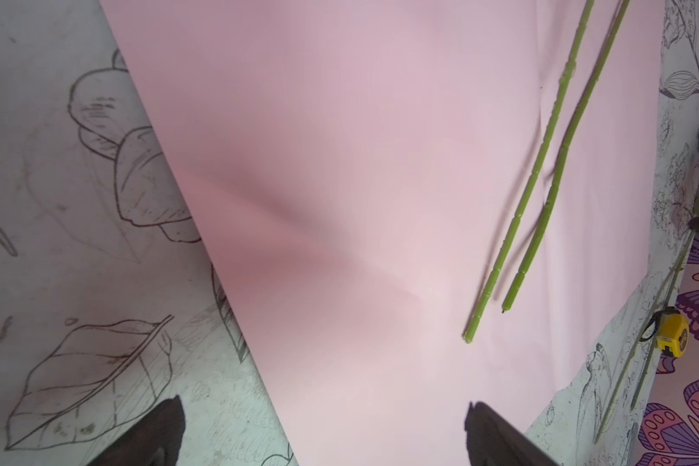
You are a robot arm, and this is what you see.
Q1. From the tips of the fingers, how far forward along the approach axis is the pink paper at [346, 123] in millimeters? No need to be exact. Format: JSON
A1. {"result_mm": 90}

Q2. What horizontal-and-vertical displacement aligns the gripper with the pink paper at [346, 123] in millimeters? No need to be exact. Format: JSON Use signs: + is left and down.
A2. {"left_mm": -13, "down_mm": -77}

